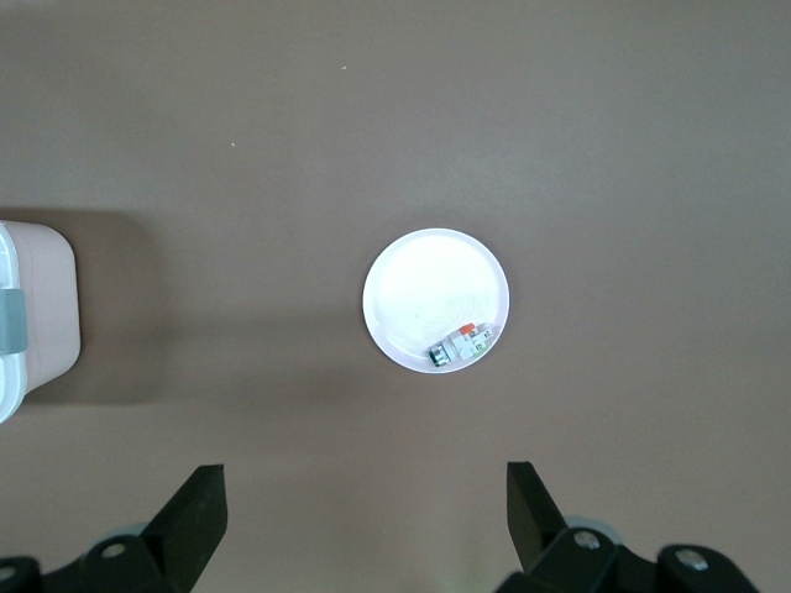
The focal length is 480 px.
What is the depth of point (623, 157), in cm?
60.2
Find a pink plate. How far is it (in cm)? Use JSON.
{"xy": [420, 284], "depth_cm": 61.8}
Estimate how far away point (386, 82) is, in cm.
59.2
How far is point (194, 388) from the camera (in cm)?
63.9
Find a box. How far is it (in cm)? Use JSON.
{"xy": [35, 315], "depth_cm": 51.5}
